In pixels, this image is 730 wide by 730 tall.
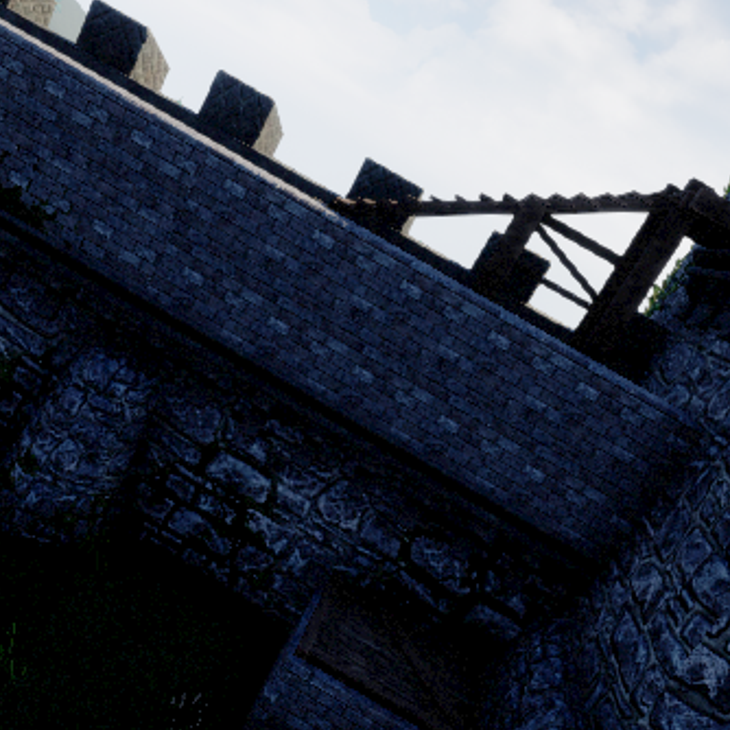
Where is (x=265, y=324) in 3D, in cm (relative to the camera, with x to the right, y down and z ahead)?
(-152, -62, 1087)

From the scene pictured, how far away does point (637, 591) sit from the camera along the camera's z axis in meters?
9.29

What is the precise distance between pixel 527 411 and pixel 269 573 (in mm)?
5343

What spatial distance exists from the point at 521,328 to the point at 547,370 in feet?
2.40

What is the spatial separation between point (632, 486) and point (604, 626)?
207cm

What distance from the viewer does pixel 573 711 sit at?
888 cm

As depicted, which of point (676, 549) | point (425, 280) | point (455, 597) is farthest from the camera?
point (455, 597)

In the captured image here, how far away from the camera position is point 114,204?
430 inches

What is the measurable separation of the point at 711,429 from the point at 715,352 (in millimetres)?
1881

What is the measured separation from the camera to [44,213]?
36.6 ft

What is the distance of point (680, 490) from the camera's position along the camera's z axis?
31.7 ft

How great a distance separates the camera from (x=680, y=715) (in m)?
7.63

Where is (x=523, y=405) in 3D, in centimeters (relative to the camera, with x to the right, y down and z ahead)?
(239, 61, 1040)

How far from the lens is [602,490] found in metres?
10.4

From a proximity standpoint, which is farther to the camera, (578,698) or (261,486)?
(261,486)

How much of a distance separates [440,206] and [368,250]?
1.57 metres

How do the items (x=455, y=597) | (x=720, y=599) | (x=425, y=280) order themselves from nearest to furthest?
1. (x=720, y=599)
2. (x=425, y=280)
3. (x=455, y=597)

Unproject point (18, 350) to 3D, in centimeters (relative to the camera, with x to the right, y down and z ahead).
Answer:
(-591, -24, 1224)

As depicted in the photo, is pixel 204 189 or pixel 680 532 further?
pixel 204 189

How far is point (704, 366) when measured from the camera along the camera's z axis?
1126 centimetres

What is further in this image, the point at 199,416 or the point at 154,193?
the point at 199,416

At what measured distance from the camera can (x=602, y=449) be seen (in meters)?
10.3

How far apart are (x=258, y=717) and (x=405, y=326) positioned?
5996mm
